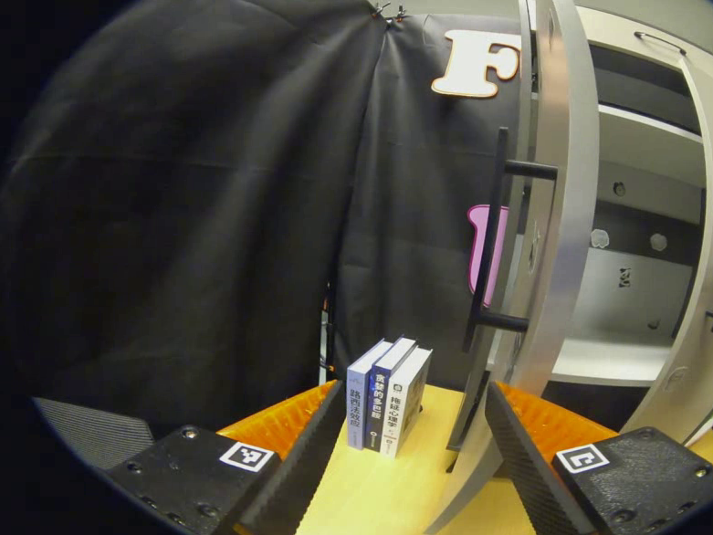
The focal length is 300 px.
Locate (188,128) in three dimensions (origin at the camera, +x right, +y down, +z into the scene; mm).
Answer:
(-272, -231, 346)

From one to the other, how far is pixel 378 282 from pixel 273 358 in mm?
345

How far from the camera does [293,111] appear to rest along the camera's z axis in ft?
1.575

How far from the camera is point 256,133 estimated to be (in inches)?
17.31

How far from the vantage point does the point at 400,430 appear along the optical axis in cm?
45.6

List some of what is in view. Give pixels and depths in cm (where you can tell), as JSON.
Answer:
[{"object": "cabinet", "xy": [639, 173], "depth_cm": 37.7}, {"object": "pale wooden table", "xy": [383, 511]}]

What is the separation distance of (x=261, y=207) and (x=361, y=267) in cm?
32.4

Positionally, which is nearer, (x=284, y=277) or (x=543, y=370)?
(x=543, y=370)

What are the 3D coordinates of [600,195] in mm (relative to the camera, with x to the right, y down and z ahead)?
(501, -174, 437)

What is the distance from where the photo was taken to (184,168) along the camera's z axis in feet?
1.205

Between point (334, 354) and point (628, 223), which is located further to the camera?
point (334, 354)

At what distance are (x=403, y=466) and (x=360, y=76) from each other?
40.18 inches

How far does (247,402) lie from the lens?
0.534 metres

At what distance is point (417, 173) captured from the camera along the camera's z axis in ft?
2.238

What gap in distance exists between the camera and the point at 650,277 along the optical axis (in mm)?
397

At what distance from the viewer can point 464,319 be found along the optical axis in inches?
27.46

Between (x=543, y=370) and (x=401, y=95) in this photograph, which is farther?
(x=401, y=95)

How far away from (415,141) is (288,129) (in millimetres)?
343
